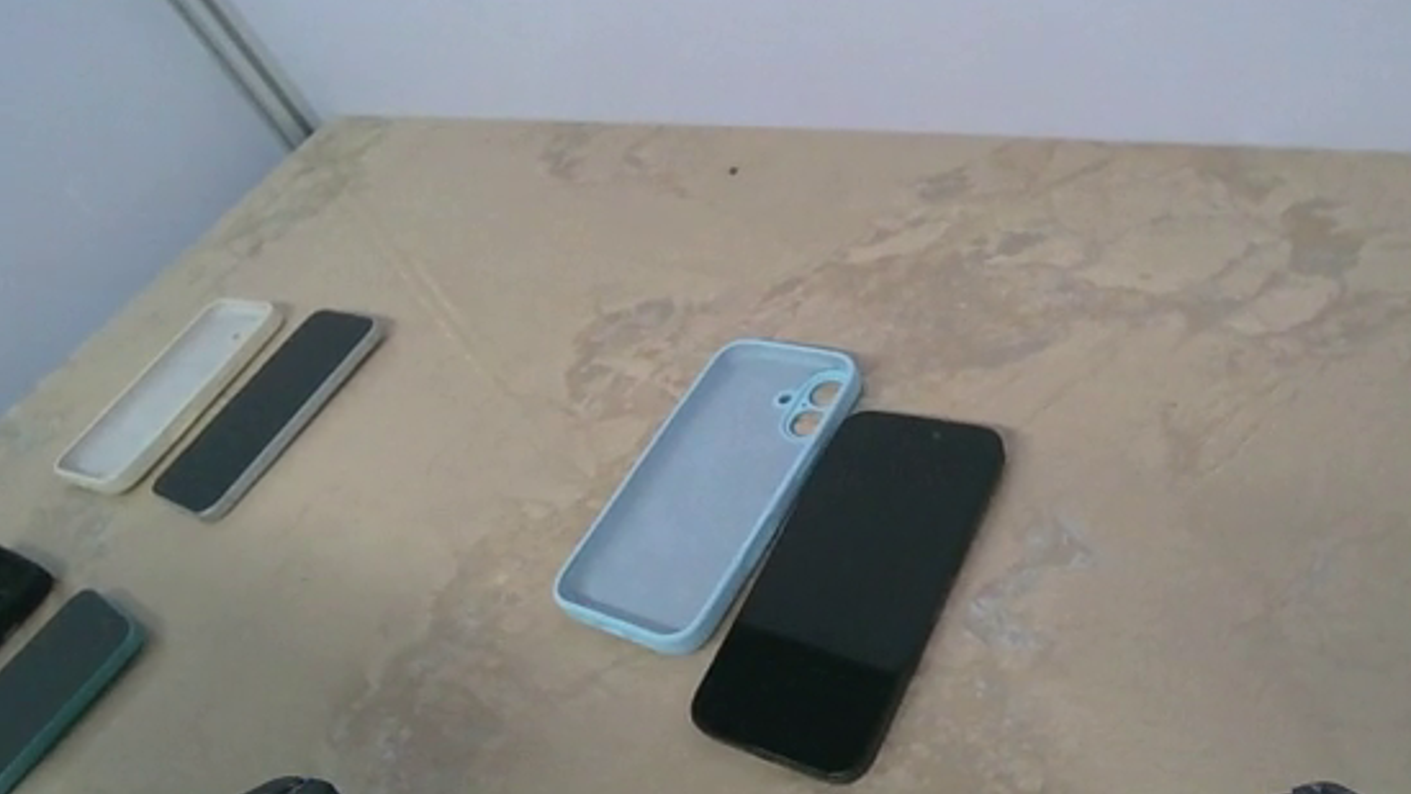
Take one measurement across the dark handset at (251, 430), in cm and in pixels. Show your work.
Physical span ≈ 14.7 cm
Opposite edges: (180, 507), (361, 314)
Span in the image = sqrt((361 - 180)^2 + (507 - 314)^2) = 265 px
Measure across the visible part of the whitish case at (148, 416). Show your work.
Physical span ≈ 15.7 cm
Opposite edges: (80, 485), (265, 300)
Span in the image = sqrt((265 - 80)^2 + (485 - 300)^2) = 262 px
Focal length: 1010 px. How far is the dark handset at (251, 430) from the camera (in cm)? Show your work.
Distance from the camera = focal length * physical span / span in the image = 1010 * 14.7 / 265 = 56.0 cm
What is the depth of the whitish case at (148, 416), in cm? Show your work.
Distance from the camera = focal length * physical span / span in the image = 1010 * 15.7 / 262 = 60.5 cm
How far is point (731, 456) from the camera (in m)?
0.43
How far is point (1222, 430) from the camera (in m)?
0.36
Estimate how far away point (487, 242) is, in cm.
62.1
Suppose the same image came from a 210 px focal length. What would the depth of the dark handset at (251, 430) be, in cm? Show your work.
Distance from the camera = focal length * physical span / span in the image = 210 * 14.7 / 265 = 11.6 cm
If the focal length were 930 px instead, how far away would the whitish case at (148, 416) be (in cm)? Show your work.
Distance from the camera = focal length * physical span / span in the image = 930 * 15.7 / 262 = 55.7 cm
